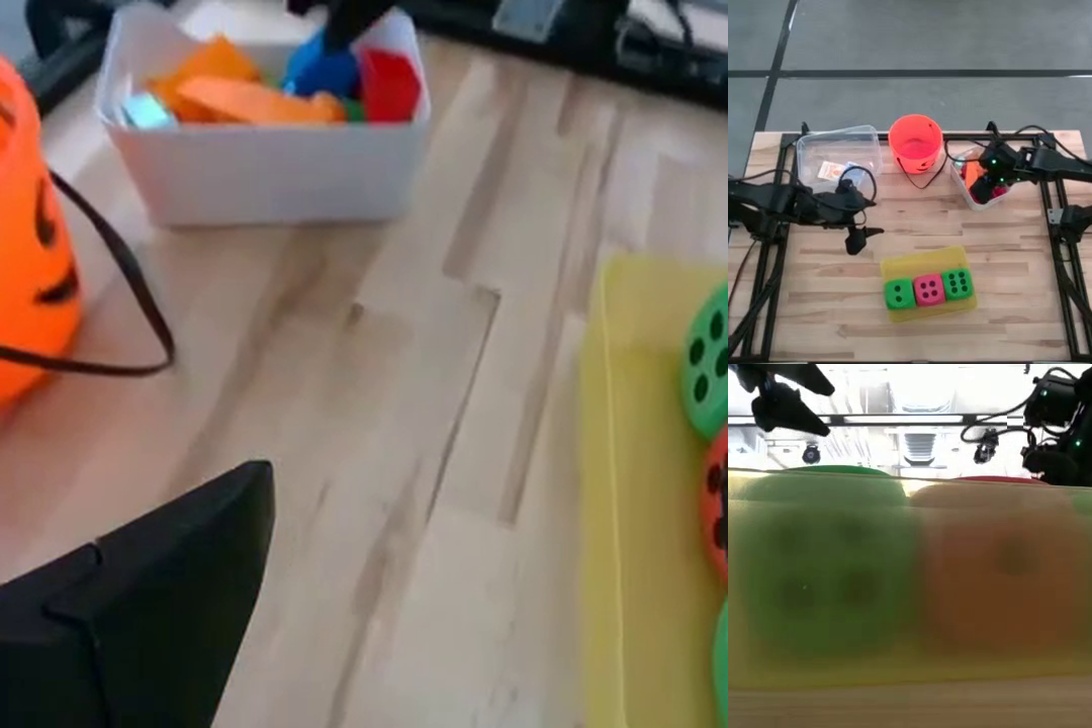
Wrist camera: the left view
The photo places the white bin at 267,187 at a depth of 41.6cm.
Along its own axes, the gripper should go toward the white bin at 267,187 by 11.7cm left and 2.3cm up.
